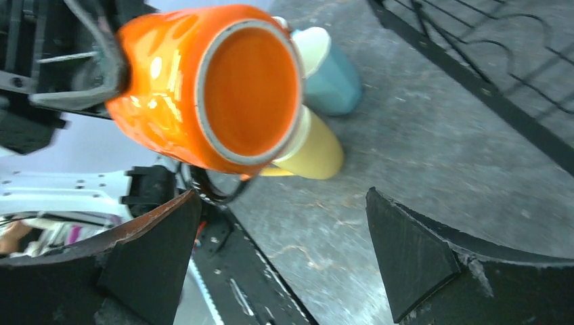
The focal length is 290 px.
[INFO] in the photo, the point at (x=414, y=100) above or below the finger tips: above
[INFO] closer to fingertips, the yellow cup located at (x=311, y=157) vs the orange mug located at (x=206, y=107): the orange mug
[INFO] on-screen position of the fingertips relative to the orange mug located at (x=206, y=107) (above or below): below
